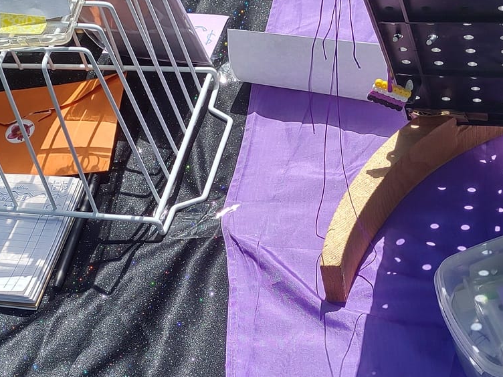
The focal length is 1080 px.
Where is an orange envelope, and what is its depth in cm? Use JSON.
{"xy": [36, 123], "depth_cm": 94.7}
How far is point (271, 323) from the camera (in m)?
0.783
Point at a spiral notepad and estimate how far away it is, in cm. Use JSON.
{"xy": [4, 244], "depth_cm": 86.1}
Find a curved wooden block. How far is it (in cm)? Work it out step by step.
Position in the image: (389, 190)
Endpoints: (322, 295), (453, 118)
Apparent size = √((453 − 322)² + (295 − 118)²) = 220 px
Real size ≈ 16.3 cm
Depth = focal length × real size / apparent size = 1080 × 16.3 / 220 = 80.0 cm
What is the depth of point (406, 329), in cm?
75.1
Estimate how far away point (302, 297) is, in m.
0.788
